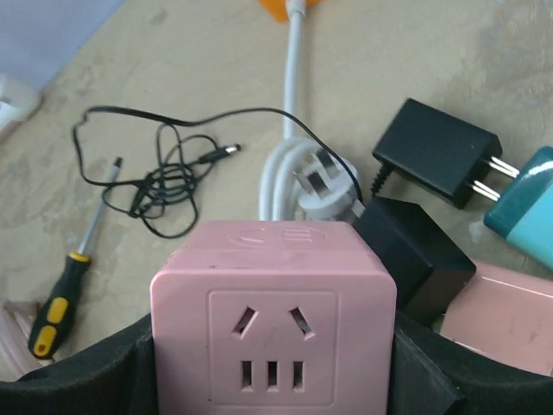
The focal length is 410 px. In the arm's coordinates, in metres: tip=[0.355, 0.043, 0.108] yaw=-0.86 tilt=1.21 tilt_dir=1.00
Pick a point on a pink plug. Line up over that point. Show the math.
Pink plug: pixel (274, 290)
Going straight down, the gripper lands at: (377, 318)
Offset right in the image ≈ 0.034 m, ignoring height (the point only appears left of the landing spot because of the viewpoint)
Offset up in the image ≈ -0.004 m
Image right, in the arm's axes = (cos(yaw), sin(yaw)) = (cos(-0.86), sin(-0.86)) = (0.652, -0.758)
Image up, in the arm's axes = (-sin(yaw), cos(yaw)) = (0.758, 0.652)
Move = offset right * image right + offset up * image up = 0.034 * (0.652, -0.758) + (-0.004) * (0.758, 0.652) = (0.019, -0.028) m
New position = tip + move = (0.355, 0.043) + (0.019, -0.028) = (0.374, 0.015) m
Length of the move = sqrt(0.019^2 + (-0.028)^2) = 0.034 m
Lined up to begin with (within 0.02 m)? 0.034 >= 0.02, so no
